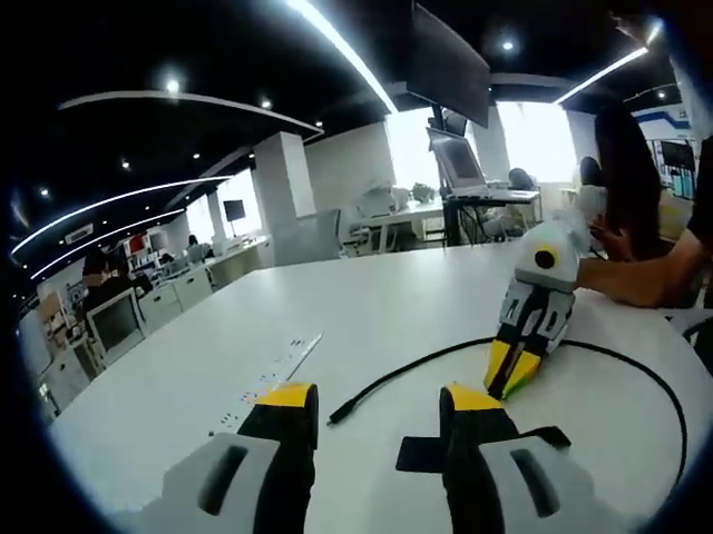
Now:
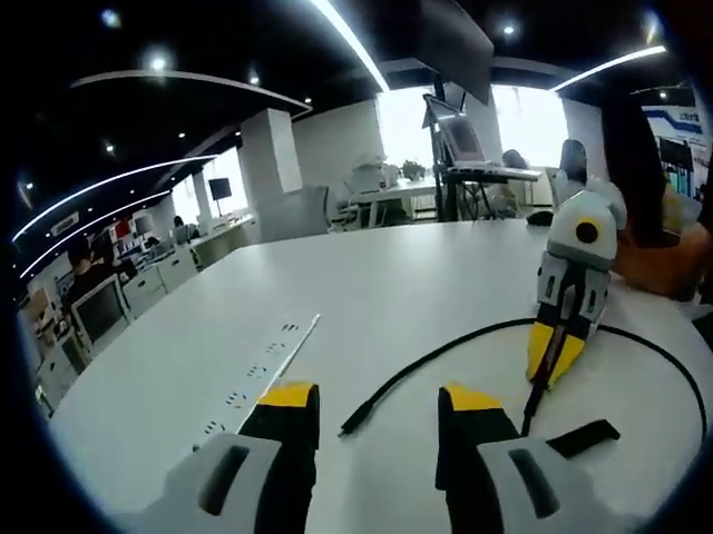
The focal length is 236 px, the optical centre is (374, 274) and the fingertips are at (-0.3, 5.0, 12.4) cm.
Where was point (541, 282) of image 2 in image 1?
[505, 304]
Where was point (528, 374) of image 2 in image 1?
[486, 385]
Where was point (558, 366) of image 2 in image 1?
[511, 379]
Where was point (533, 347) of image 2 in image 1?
[491, 362]
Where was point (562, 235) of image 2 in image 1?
[523, 262]
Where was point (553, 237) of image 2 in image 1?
[517, 264]
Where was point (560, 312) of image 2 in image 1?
[522, 330]
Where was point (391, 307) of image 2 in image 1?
[386, 325]
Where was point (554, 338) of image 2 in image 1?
[513, 354]
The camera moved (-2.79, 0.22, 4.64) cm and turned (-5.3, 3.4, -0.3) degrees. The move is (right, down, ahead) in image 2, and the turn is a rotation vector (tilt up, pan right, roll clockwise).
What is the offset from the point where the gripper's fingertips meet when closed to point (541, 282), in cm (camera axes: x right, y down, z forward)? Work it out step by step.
Match in image 1: (505, 304)
Lens distortion: too large to triangulate
Estimated depth ≈ 18.2 cm
Right of the camera ≈ 15.9 cm
Down from the camera ≈ 0.7 cm
Offset = (right, down, depth) - fingertips = (15.9, 0.7, 18.2) - (-0.3, 5.0, 12.4) = (16.2, -4.3, 5.8) cm
Between the fingers? no
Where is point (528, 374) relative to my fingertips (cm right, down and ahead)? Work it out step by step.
Match in image 1: (486, 385)
Lens distortion: too large to triangulate
Estimated depth ≈ 14.7 cm
Right of the camera ≈ 12.4 cm
Down from the camera ≈ 8.0 cm
Offset = (right, down, depth) - fingertips = (12.4, 8.0, 14.7) - (-0.3, 5.0, 12.4) = (12.7, 3.0, 2.3) cm
Between the fingers? no
